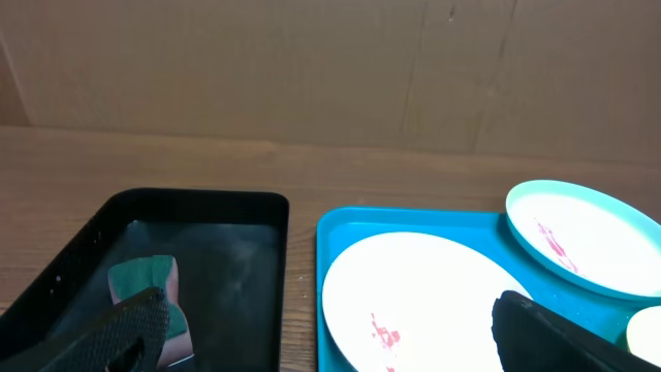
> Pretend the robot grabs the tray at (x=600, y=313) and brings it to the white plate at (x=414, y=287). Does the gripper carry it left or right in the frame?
left
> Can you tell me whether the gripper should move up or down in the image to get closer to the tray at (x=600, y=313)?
down
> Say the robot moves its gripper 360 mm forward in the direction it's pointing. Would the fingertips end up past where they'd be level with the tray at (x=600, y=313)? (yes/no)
Yes
